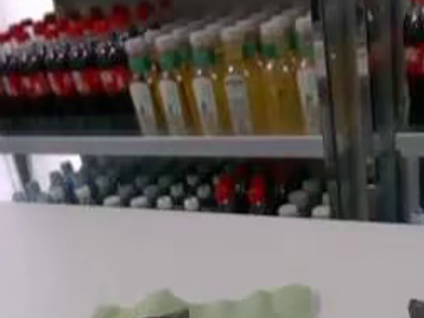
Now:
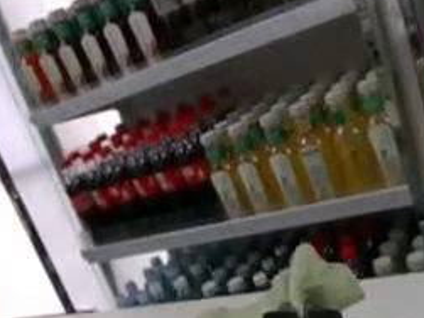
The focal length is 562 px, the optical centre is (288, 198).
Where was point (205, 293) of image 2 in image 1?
[105, 205]
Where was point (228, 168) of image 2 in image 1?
[150, 81]
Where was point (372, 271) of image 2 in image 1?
[276, 214]
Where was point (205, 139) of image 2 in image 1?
[130, 45]
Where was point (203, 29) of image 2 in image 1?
out of view
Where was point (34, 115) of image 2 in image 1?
out of view
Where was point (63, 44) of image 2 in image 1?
out of view
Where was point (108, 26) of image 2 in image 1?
out of view
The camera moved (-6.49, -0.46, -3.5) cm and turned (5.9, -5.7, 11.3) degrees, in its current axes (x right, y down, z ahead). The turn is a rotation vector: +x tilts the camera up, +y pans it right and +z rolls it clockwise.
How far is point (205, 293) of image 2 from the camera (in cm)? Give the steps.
Match in image 1: (105, 205)
Lens distortion: small
With the camera's turn undone = (105, 205) rotated by (-5.9, 5.7, -11.3) degrees = (174, 292)
Shift in x = 174 − 205 = -31 px
Pixels from centre = 174 − 288 = -114 px
Depth = (focal length × move right − pixels from centre × move ahead) ÷ shift = (562 × (-6.49) − (-114) × (-3.5)) ÷ (-31) = (-3647.38 − 399) ÷ (-31) = -4046.38 ÷ (-31) = 130.5 cm
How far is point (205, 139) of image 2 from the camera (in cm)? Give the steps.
Match in image 1: (130, 45)
Lens distortion: small
With the camera's turn undone = (130, 45) rotated by (-5.9, 5.7, -11.3) degrees = (171, 135)
Shift in x = 171 − 205 = -34 px
Pixels from centre = 171 − 288 = -117 px
Depth = (focal length × move right − pixels from centre × move ahead) ÷ shift = (562 × (-6.49) − (-117) × (-3.5)) ÷ (-34) = (-3647.38 − 409.5) ÷ (-34) = -4056.88 ÷ (-34) = 119.3 cm
